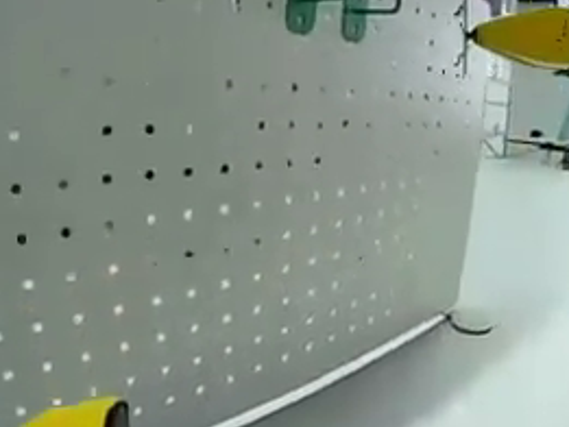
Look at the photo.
What distance separates the surface at (x=173, y=72) from the camera, in metres?
Around 0.247 metres.

depth from camera for the surface at (x=445, y=382)
Measure in metres.
I'd estimate 0.397 metres.

what is distance of the surface at (x=391, y=282) to the camera
Measure in metres.
Roughly 0.429 metres.

